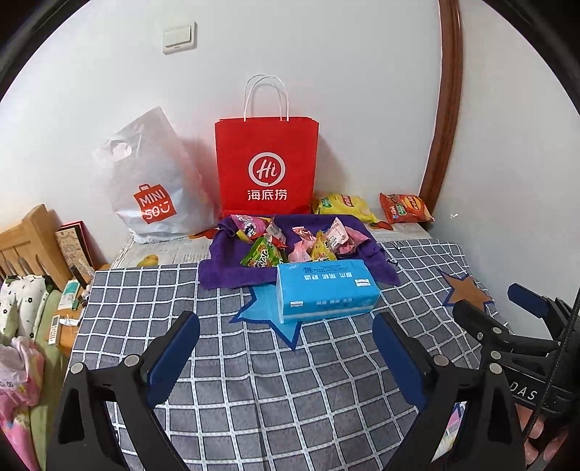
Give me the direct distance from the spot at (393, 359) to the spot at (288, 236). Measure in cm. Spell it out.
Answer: Forty-six centimetres
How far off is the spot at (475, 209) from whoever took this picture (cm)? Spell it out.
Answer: Forty-nine centimetres
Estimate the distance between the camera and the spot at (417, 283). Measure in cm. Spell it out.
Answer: Forty-one centimetres
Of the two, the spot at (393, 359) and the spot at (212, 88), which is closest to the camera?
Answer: The spot at (393, 359)
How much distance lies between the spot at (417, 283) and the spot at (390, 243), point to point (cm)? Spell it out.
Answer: Fourteen centimetres
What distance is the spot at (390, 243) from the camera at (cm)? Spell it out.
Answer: Fifty-two centimetres
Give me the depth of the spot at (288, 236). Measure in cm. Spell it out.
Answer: Fifty-three centimetres
